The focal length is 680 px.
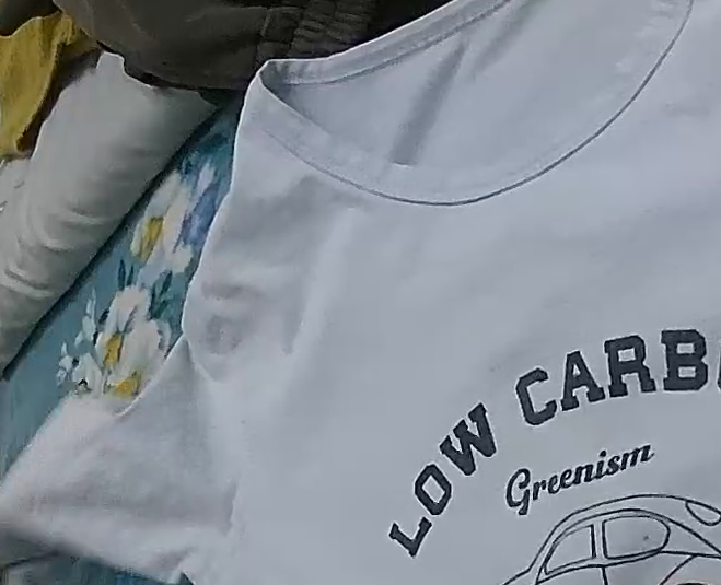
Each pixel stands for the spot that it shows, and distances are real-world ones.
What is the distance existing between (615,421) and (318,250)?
0.133 metres

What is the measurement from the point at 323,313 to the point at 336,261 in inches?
0.76

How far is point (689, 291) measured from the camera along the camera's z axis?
0.488ft

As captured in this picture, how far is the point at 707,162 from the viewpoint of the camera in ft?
0.505

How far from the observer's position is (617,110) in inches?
7.09

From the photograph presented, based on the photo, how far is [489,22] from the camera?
223 mm

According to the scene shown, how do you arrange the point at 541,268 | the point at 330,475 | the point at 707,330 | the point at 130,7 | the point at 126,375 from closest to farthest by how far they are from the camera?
the point at 707,330 → the point at 541,268 → the point at 330,475 → the point at 130,7 → the point at 126,375

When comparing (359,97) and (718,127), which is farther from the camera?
(359,97)

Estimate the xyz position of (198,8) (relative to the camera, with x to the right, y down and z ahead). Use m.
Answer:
(-0.070, -0.124, 0.265)

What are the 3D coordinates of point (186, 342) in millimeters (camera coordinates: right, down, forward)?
(-78, 20, 296)

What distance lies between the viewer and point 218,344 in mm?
282

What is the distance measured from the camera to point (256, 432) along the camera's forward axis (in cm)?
25.9

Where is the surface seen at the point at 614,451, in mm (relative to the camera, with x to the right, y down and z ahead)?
(62, 37, 152)

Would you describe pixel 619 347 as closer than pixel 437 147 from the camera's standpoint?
Yes

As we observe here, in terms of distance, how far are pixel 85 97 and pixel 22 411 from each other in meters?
0.280

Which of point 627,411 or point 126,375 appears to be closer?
point 627,411

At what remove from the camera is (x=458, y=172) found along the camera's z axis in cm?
22.1

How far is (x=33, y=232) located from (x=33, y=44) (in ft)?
0.704

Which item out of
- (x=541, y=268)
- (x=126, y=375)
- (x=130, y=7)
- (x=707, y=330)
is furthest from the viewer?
(x=126, y=375)

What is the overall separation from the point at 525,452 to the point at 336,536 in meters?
0.080

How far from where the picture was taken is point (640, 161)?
170 millimetres

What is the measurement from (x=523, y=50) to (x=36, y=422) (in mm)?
476

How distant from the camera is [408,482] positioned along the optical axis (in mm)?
200
